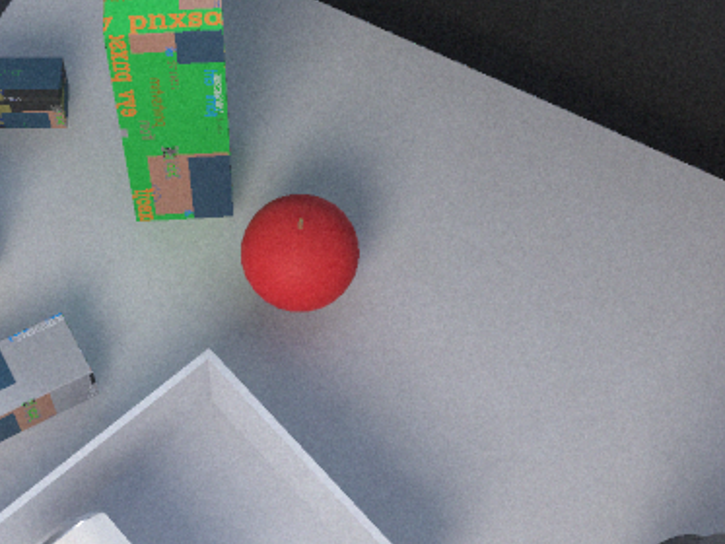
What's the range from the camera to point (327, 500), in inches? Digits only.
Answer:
37.0
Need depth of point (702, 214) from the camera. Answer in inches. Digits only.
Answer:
43.3
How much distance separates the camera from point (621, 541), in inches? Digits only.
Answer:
39.1
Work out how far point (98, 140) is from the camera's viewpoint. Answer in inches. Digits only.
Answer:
43.4
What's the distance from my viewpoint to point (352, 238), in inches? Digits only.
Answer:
40.0
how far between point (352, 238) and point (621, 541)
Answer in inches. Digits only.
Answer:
10.1
